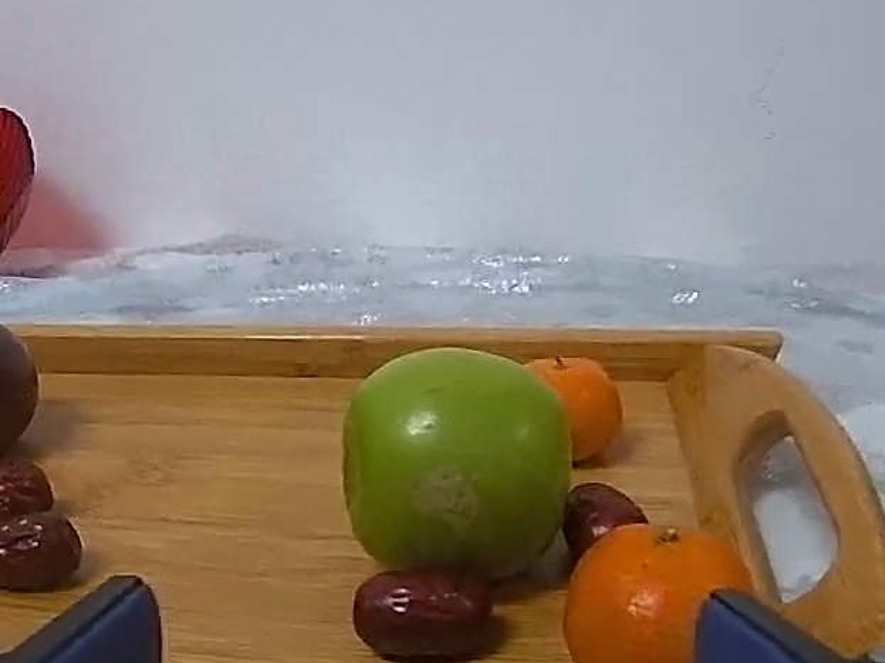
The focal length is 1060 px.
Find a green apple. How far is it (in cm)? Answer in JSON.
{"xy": [455, 443], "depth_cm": 23.6}
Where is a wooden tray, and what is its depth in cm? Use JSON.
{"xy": [186, 450], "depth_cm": 33.8}
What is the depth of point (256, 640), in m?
0.243
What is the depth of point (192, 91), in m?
0.695
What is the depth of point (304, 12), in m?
0.669
